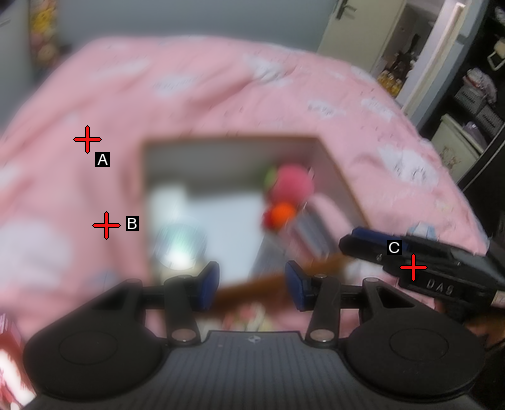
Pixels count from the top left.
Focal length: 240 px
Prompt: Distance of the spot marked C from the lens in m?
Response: It's about 0.133 meters away.

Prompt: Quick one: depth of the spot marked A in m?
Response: About 0.315 meters from the camera.

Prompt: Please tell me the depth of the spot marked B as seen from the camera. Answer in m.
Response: Maybe 0.258 meters.

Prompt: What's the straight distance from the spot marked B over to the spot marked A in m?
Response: They're about 0.179 meters apart.

